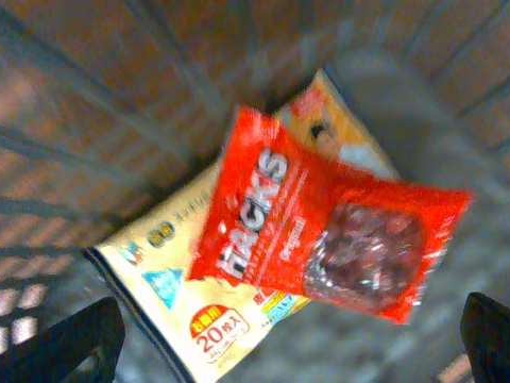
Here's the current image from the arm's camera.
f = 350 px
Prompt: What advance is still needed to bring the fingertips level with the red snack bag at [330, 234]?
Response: approx. 120 millimeters

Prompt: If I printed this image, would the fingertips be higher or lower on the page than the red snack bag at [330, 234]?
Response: lower

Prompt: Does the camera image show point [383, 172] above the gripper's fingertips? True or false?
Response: true

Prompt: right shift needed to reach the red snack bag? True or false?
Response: true

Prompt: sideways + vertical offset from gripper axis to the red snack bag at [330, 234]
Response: right by 24 millimeters, then down by 52 millimeters

